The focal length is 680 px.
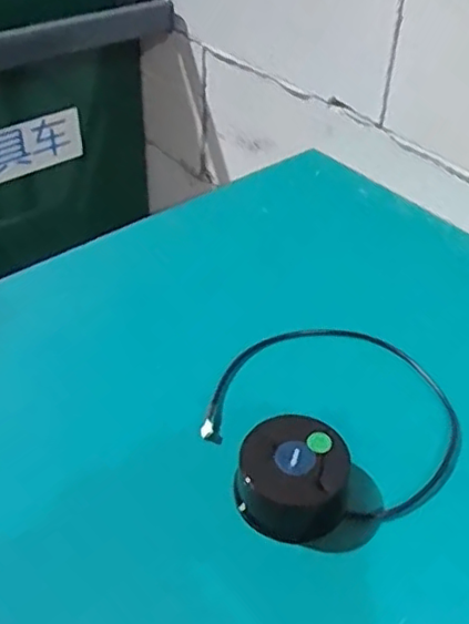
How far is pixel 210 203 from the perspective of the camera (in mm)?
681

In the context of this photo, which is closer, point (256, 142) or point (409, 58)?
point (409, 58)

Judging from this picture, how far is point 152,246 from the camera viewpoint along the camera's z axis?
0.66 meters

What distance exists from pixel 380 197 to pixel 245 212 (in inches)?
5.91

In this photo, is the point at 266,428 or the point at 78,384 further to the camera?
the point at 78,384

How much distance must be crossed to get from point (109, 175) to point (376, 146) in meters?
0.64

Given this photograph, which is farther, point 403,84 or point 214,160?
point 214,160

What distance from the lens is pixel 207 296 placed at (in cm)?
72.2

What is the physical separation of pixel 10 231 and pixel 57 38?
1.677 feet

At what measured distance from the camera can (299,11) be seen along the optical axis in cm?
70.7

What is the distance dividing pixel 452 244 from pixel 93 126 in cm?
65.5

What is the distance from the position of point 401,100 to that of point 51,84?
0.49 meters

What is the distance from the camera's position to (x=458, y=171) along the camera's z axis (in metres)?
0.65

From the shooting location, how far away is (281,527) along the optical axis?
1.431 feet

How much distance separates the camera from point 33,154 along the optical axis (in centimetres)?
90.9

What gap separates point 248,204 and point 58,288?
0.20 m

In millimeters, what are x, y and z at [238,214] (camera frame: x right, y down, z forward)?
(5, -99, 689)

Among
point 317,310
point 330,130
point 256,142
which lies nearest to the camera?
point 317,310

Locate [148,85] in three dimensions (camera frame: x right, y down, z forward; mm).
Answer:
(-121, -318, 955)

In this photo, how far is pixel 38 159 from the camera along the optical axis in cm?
92.0

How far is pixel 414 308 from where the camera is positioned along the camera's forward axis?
633 mm

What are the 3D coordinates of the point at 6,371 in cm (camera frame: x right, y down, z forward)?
(-21.0, 5.5, 65.0)

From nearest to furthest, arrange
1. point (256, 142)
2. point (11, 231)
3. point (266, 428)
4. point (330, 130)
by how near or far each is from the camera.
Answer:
point (266, 428) → point (330, 130) → point (256, 142) → point (11, 231)
